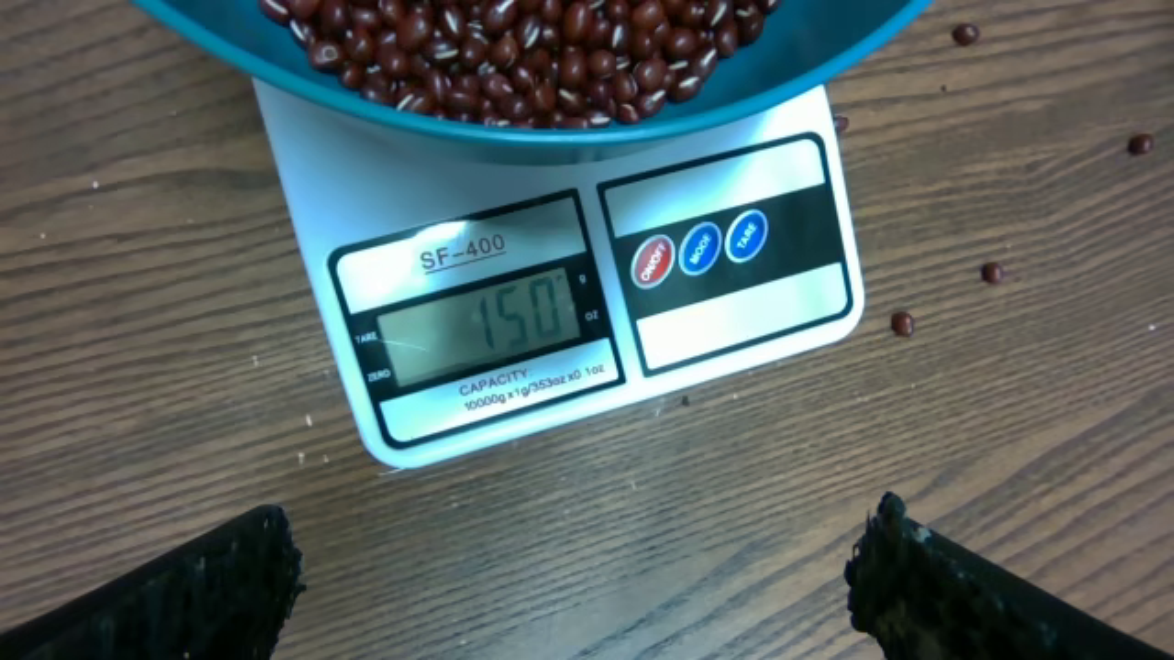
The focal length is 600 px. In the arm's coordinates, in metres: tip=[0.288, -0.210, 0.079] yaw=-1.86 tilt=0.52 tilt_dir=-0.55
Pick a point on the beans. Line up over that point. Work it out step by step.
Beans: at (514, 44)
Going straight down, the gripper lands at: (545, 454)
Gap right in the picture ≈ -0.011 m
Gap up in the picture ≈ 0.096 m
Picture right, in the arm's axes = (cos(yaw), sin(yaw)) = (cos(-1.86), sin(-1.86)) = (-0.285, -0.958)
Picture up, in the arm's axes = (-sin(yaw), cos(yaw)) = (0.958, -0.285)
Move = gap right × picture right + gap up × picture up = -0.011 × (-0.285, -0.958) + 0.096 × (0.958, -0.285) = (0.095, -0.017) m
New position = tip + move = (0.288, -0.210) + (0.095, -0.017) = (0.383, -0.227) m
Length of the move = √(0.095² + (-0.017)²) = 0.097 m
Lined up already (within 0.02 m)? 0.097 ≥ 0.02, so no
